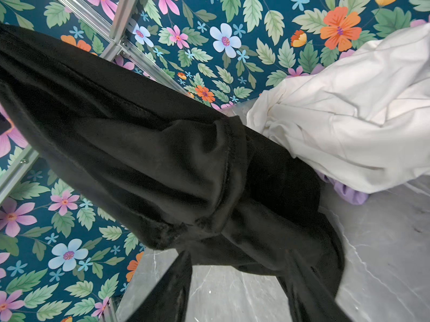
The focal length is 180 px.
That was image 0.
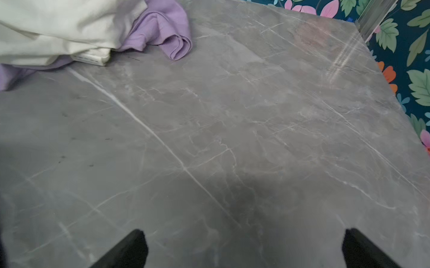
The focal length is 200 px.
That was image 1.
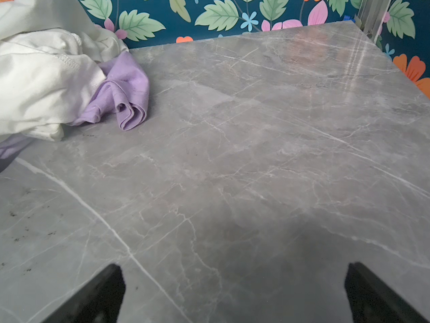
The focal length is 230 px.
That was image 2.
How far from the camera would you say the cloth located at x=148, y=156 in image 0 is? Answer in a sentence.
Looking through the camera, the cloth located at x=148, y=156 in image 0 is about 0.155 meters away.
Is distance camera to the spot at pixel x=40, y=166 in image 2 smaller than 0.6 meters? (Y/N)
Y
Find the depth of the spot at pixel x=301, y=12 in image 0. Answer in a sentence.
The depth of the spot at pixel x=301, y=12 in image 0 is 0.333 meters.
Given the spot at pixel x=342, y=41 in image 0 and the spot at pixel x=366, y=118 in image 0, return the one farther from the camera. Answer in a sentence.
Comparing how far the spot at pixel x=342, y=41 in image 0 and the spot at pixel x=366, y=118 in image 0 are from the camera, the farther is the spot at pixel x=342, y=41 in image 0.
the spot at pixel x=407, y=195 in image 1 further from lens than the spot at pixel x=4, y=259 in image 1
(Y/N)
Y
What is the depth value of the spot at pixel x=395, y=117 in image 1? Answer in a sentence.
Seen from the camera, the spot at pixel x=395, y=117 in image 1 lies at a depth of 0.266 meters.
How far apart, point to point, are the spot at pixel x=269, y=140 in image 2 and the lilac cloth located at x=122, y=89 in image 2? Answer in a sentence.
distance from the spot at pixel x=269, y=140 in image 2 to the lilac cloth located at x=122, y=89 in image 2 is roughly 0.179 meters
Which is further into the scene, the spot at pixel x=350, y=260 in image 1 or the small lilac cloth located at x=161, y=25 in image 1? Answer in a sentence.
From the camera's viewpoint, the farther of the spot at pixel x=350, y=260 in image 1 and the small lilac cloth located at x=161, y=25 in image 1 is the small lilac cloth located at x=161, y=25 in image 1.
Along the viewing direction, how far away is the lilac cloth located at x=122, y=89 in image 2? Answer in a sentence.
Looking through the camera, the lilac cloth located at x=122, y=89 in image 2 is about 0.269 meters away.
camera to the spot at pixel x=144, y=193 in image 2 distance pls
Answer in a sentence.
The spot at pixel x=144, y=193 in image 2 lies at roughly 0.222 meters from the camera.
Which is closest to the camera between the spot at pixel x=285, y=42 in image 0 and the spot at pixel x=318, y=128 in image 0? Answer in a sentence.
Between the spot at pixel x=318, y=128 in image 0 and the spot at pixel x=285, y=42 in image 0, the nearer to the camera turns out to be the spot at pixel x=318, y=128 in image 0.
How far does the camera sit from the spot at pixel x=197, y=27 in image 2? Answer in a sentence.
The spot at pixel x=197, y=27 in image 2 is at a depth of 0.405 meters.
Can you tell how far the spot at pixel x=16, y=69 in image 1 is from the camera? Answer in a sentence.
The range from the camera to the spot at pixel x=16, y=69 in image 1 is 0.225 meters.
